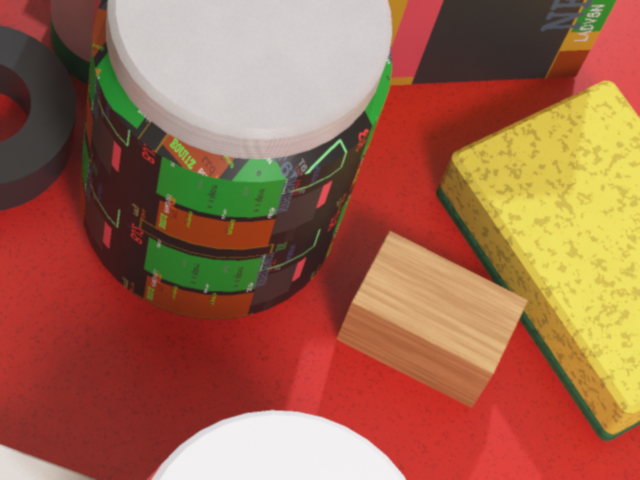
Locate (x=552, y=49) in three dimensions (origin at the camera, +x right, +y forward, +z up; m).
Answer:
(0.081, 0.638, 0.066)

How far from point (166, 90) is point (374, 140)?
6.12 inches

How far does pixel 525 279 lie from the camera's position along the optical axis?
594 mm

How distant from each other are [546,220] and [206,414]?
0.418 feet

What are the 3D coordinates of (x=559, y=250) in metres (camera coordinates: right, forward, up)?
(0.078, 0.593, -0.003)

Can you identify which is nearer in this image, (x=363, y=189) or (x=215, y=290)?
(x=215, y=290)

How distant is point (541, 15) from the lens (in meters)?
0.62

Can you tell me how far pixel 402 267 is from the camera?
580 mm

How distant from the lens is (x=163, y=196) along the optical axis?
1.717 feet

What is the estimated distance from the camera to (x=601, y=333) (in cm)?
58.2

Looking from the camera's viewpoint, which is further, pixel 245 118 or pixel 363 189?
pixel 363 189

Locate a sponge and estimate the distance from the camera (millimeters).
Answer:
(565, 240), 595 millimeters

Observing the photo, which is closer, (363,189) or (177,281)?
(177,281)

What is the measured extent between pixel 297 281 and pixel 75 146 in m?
0.09

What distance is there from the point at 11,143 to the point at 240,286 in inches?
3.56

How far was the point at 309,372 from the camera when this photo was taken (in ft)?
1.94

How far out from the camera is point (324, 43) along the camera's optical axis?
505mm

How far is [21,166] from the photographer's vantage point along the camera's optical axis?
58.7 cm
